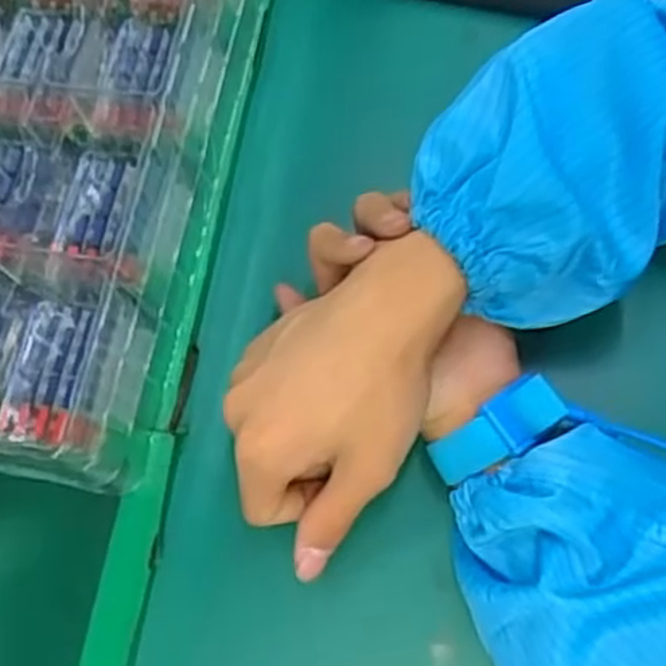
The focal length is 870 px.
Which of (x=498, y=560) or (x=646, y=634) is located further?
(x=498, y=560)

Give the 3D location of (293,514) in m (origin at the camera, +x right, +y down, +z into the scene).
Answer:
(-0.018, 0.080, 0.391)

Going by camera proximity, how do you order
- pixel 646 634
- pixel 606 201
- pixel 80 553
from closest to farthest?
pixel 646 634, pixel 606 201, pixel 80 553

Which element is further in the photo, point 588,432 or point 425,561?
point 425,561

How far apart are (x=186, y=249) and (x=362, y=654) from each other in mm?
226

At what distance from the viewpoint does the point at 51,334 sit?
41.4 cm

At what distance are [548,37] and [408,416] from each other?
0.574 feet

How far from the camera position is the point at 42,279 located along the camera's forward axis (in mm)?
408

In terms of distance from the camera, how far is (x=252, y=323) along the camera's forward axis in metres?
0.49

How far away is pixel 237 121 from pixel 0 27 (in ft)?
0.46

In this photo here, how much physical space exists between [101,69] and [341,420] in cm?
23.7

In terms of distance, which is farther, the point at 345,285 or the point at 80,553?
the point at 80,553

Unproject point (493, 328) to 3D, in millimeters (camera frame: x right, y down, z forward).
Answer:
(73, -2, 398)

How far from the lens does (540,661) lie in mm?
359

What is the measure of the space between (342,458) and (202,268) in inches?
5.52

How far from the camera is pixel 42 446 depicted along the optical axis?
401 millimetres

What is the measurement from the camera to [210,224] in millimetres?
458

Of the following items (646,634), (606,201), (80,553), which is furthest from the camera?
(80,553)

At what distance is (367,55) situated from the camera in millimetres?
527

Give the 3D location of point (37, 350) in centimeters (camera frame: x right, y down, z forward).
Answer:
(-14.2, 0.8, 41.4)

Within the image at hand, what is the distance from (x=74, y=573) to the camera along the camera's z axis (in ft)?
1.51

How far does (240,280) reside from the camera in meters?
0.49

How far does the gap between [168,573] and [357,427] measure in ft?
0.50
